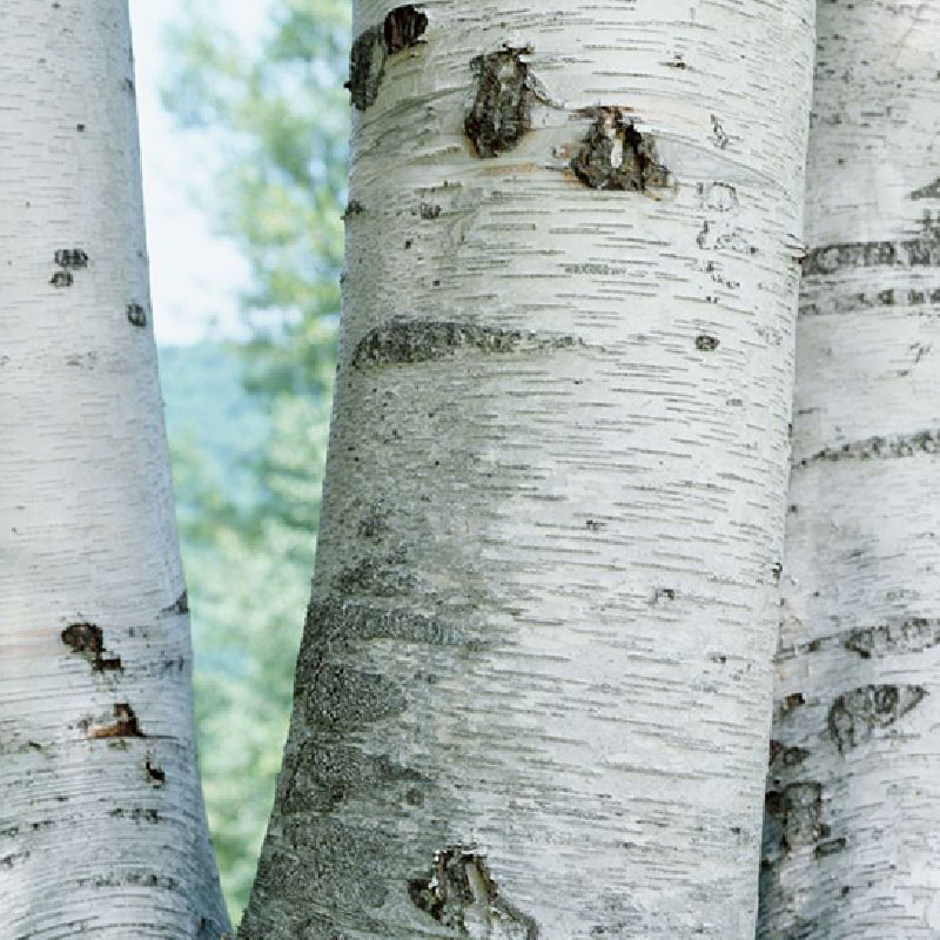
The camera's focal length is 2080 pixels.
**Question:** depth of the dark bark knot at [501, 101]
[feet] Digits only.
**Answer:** 3.9

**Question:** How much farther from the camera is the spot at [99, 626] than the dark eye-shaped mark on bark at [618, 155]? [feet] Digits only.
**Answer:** 0.9

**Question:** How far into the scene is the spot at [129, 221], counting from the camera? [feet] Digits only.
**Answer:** 5.2

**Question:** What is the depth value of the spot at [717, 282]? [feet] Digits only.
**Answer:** 3.9

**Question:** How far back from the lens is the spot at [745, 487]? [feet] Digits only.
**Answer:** 4.0

